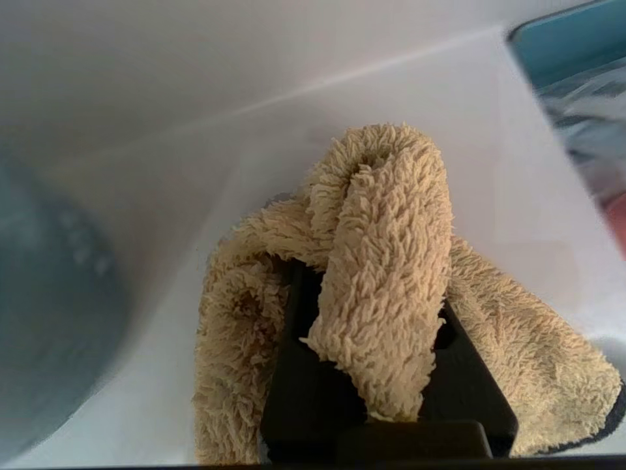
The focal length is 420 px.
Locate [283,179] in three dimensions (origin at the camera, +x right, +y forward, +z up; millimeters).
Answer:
(-10, 136, 18)

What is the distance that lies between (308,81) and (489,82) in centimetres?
6.3

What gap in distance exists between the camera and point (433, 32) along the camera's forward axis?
0.482ft

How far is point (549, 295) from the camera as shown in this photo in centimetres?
12.5

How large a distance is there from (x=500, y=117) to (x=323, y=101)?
60mm

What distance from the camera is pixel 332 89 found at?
14.4cm

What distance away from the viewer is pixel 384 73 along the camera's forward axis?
0.478 ft

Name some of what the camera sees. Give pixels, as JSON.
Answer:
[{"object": "towel", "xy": [389, 261]}]

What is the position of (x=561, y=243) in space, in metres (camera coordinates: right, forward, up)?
(0.078, 0.129, -0.003)

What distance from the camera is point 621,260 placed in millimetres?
127

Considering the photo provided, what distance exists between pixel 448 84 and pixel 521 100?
0.026m

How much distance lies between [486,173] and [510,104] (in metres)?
0.029

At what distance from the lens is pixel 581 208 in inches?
5.18

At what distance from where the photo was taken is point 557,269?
12.7cm

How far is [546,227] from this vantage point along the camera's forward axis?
5.12 inches
